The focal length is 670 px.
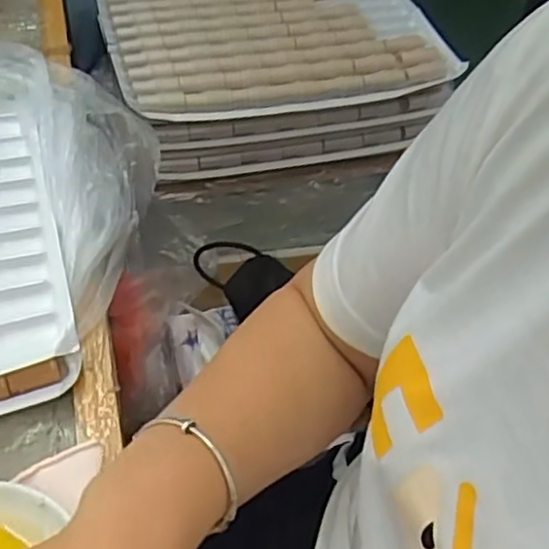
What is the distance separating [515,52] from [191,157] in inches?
25.14

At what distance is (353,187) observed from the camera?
3.142 ft

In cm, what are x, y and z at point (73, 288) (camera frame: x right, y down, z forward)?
(-15.0, 1.0, 49.7)

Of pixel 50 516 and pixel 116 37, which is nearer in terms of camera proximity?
pixel 50 516

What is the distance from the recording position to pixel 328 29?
36.17 inches

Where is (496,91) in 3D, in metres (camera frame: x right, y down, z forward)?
(0.086, -0.071, 0.265)

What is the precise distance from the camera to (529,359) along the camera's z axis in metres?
0.23

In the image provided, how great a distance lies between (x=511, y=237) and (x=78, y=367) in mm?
315

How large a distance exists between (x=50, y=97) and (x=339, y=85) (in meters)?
0.40

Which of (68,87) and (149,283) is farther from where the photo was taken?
(149,283)

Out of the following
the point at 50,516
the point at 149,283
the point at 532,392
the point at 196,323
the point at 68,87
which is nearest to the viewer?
the point at 532,392

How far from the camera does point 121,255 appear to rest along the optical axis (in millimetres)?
518

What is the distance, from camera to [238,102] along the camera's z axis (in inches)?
32.22

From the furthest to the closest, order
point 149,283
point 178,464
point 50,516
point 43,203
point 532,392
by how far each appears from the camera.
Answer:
point 149,283, point 43,203, point 50,516, point 178,464, point 532,392

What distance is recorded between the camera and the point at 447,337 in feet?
0.87

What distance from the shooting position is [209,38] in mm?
882

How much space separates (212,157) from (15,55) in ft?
1.03

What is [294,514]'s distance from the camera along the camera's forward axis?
1.531ft

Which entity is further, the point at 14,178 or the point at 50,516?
the point at 14,178

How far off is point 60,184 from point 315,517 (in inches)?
12.31

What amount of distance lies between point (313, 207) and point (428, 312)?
69.3cm

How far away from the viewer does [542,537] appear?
23.0 centimetres

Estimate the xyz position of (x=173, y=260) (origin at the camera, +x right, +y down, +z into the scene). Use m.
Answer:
(-0.141, -0.019, 0.931)
